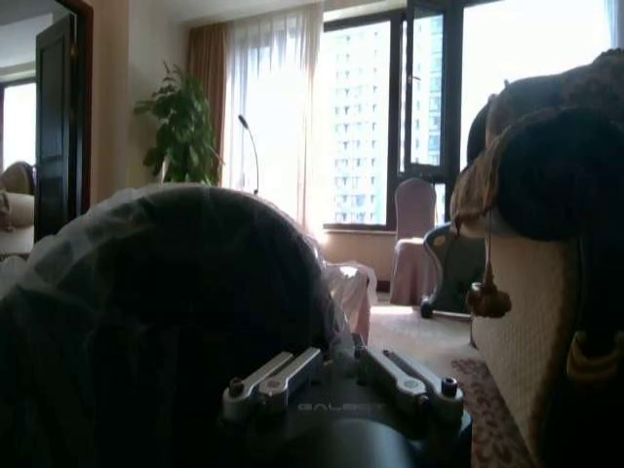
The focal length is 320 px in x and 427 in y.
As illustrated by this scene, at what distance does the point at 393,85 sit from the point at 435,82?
0.430m

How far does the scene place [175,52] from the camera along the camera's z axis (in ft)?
12.089

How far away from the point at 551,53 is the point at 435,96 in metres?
1.065

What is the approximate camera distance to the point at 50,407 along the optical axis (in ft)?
0.552

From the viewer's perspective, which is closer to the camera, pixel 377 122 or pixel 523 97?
pixel 523 97

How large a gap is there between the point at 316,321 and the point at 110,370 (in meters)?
0.123

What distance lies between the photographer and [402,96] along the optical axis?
3.405 meters

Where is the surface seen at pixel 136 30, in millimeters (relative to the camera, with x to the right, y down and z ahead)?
(-1775, -1573, 3162)

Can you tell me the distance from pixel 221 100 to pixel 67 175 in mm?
1671

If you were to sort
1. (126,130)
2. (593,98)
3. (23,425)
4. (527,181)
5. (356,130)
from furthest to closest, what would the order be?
(356,130)
(126,130)
(593,98)
(527,181)
(23,425)

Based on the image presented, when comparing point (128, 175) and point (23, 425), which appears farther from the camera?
point (128, 175)

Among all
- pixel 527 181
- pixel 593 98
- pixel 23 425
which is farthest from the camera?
pixel 593 98

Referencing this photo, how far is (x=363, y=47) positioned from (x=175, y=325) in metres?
3.780

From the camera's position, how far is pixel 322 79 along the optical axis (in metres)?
3.503

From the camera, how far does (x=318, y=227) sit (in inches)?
136.78

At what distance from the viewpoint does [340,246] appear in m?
3.464

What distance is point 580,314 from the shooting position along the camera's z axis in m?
0.664

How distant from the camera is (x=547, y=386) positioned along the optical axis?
702mm

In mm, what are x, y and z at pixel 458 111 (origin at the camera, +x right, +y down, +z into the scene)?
(1468, -976, 3196)

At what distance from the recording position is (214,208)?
212 mm

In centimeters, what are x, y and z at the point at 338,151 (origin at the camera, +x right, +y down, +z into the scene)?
(28.6, -75.5, 360.9)

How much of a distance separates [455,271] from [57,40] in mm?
4103

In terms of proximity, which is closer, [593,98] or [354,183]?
[593,98]
